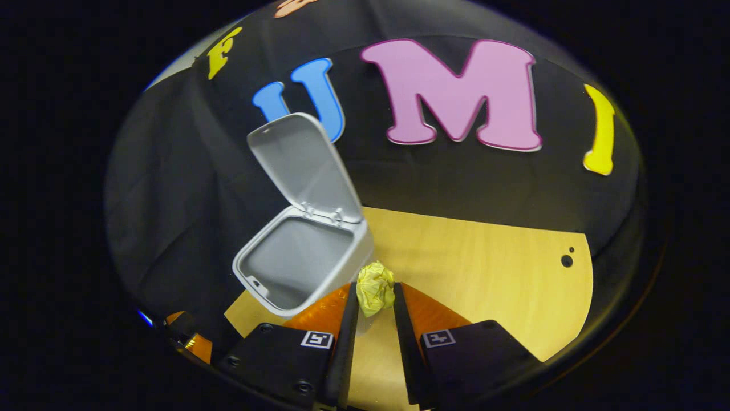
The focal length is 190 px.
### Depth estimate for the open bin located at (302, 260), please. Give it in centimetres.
42.2 cm or so.

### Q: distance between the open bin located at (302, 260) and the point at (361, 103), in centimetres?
~45.7 cm

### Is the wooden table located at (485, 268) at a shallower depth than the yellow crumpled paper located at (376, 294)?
no

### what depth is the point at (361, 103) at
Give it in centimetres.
I'd estimate 36.4 cm.

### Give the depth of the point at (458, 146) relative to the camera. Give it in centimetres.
Somewhere near 36.9 cm.

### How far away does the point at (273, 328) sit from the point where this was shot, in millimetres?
61 mm.

